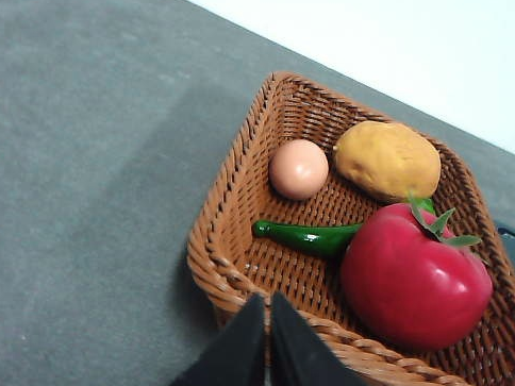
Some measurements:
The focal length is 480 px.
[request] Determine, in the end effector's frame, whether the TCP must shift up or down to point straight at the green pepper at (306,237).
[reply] In gripper coordinates, the vertical direction toward the green pepper at (306,237) is down.
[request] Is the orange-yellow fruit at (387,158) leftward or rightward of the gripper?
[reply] It's right for the orange-yellow fruit at (387,158).
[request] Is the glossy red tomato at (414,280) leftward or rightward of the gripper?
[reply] It's right for the glossy red tomato at (414,280).
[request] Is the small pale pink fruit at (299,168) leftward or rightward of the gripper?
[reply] It's right for the small pale pink fruit at (299,168).
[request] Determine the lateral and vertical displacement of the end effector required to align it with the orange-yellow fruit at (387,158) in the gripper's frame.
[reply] Aligning the claw with the orange-yellow fruit at (387,158) in the end effector's frame takes 9.4 cm right and 3.9 cm down.
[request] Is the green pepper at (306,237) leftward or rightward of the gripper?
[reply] It's right for the green pepper at (306,237).
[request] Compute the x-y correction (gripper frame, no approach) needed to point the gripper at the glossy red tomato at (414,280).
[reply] The in-plane displacement from the gripper axis to the glossy red tomato at (414,280) amounts to 7.4 cm right and 5.9 cm down.
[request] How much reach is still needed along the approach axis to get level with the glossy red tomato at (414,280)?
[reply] 11.2 cm forward.
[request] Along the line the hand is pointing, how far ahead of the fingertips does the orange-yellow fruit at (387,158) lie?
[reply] I'd say 26.3 cm.
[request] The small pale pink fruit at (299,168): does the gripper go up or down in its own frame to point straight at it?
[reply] In gripper coordinates, the vertical direction toward the small pale pink fruit at (299,168) is down.
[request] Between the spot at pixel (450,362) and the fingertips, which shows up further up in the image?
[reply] The fingertips are further up in the image.
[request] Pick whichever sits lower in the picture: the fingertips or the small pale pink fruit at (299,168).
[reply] The fingertips are lower in the picture.
